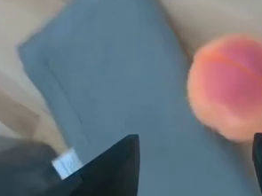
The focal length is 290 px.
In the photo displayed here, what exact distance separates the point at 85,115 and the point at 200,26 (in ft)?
0.334

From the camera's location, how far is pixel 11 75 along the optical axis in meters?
0.263

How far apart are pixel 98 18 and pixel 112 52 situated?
2.4cm

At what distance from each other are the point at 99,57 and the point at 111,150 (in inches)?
4.51

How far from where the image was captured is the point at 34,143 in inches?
10.07

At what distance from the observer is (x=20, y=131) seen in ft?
0.877

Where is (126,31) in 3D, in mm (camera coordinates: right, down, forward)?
(-2, -42, 181)

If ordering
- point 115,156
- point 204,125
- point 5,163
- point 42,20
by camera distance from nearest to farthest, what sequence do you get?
point 115,156, point 204,125, point 5,163, point 42,20

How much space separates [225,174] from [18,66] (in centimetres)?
19.0

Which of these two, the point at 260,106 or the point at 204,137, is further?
the point at 204,137

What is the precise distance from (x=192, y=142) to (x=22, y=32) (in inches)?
6.60

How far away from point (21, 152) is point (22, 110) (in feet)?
0.135

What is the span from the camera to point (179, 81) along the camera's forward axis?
0.168 meters

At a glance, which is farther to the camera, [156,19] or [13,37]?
[13,37]

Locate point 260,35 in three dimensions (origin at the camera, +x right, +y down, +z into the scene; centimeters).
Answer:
(7.3, -3.6, 15.5)

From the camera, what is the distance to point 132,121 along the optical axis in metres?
0.192

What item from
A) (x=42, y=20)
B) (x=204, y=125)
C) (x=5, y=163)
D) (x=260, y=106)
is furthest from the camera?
(x=42, y=20)

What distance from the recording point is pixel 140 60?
0.180m

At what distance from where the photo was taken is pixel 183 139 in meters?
0.173

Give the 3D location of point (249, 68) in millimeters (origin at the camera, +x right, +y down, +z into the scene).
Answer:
(52, -13, 122)

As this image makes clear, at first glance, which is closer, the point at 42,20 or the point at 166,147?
the point at 166,147

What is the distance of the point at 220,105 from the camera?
13.4cm

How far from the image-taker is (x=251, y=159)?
6.41 inches
